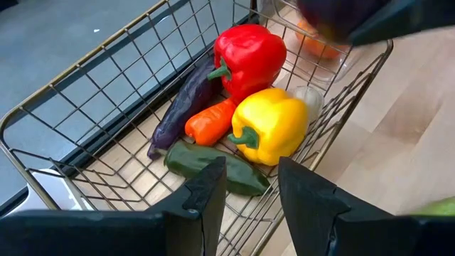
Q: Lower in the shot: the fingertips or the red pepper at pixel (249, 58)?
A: the fingertips
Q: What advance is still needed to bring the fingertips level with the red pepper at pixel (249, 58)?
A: 159 millimeters
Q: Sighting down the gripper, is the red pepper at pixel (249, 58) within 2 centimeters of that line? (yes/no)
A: no
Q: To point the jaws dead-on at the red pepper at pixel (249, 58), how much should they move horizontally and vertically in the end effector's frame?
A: right by 10 millimeters, up by 43 millimeters
